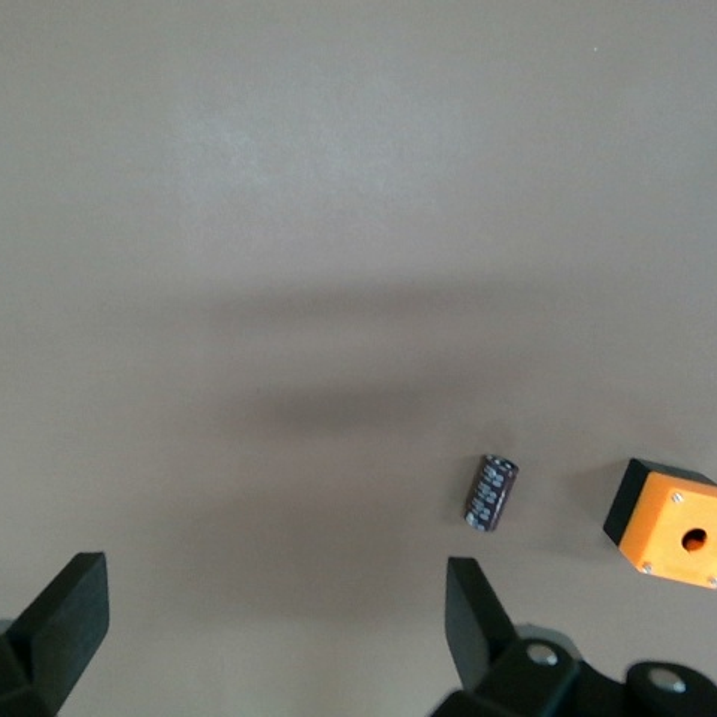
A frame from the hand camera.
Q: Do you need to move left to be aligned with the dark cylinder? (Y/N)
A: N
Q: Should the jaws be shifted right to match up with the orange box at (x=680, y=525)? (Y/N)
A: Y
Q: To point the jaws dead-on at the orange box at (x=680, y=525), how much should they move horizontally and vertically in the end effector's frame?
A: 12.1 inches right, 4.3 inches down
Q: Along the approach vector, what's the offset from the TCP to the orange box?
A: About 11.4 inches
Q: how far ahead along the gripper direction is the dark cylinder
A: About 12.8 inches
